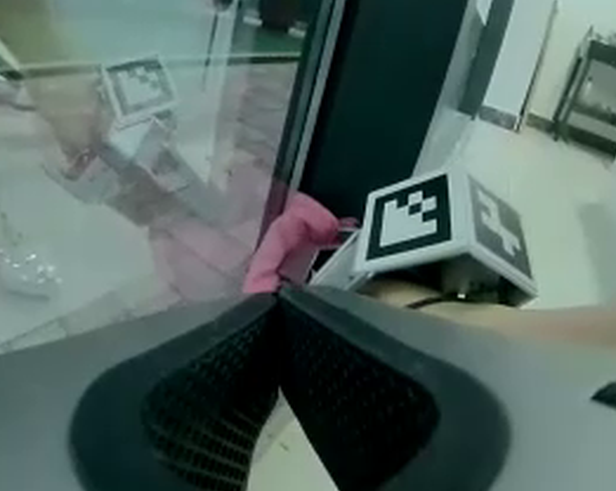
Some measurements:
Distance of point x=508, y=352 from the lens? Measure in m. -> 0.076 m
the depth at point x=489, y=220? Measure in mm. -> 184 mm
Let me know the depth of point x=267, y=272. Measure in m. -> 0.320 m
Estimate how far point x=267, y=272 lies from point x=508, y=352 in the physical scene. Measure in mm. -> 256 mm
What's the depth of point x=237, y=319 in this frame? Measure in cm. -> 9.8 cm
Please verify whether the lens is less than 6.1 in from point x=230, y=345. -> yep
